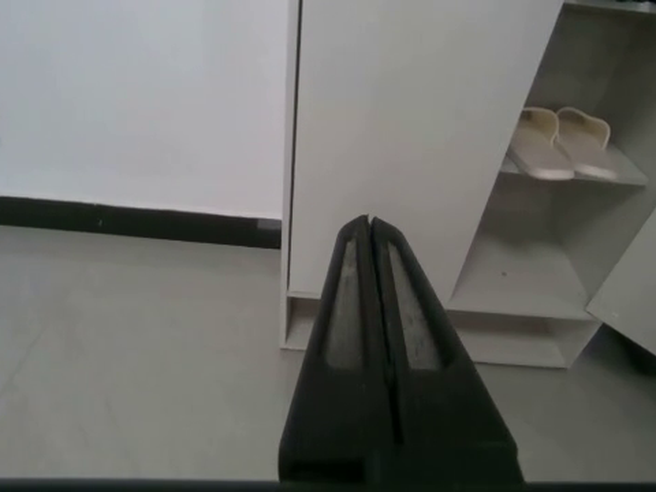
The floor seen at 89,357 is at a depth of 694 millimeters.
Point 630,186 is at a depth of 613 millimeters.
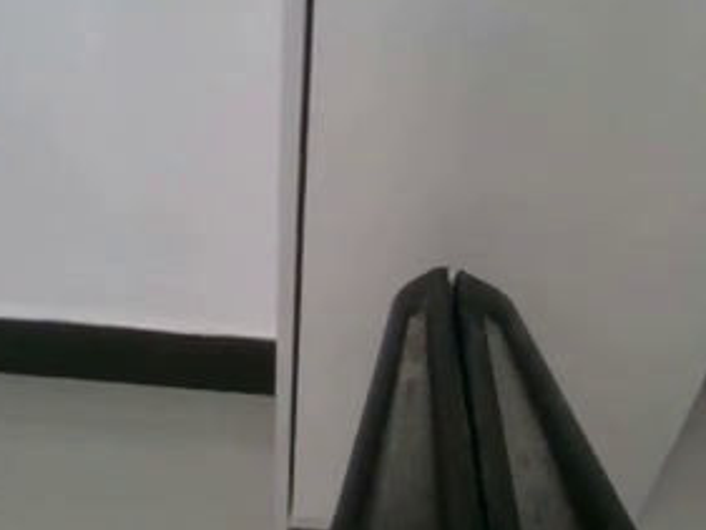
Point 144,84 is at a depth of 646 millimeters.
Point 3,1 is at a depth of 617 millimeters.
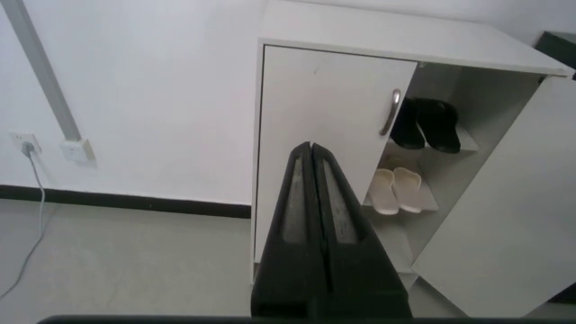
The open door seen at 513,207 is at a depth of 575 millimeters.
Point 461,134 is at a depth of 661 millimeters.
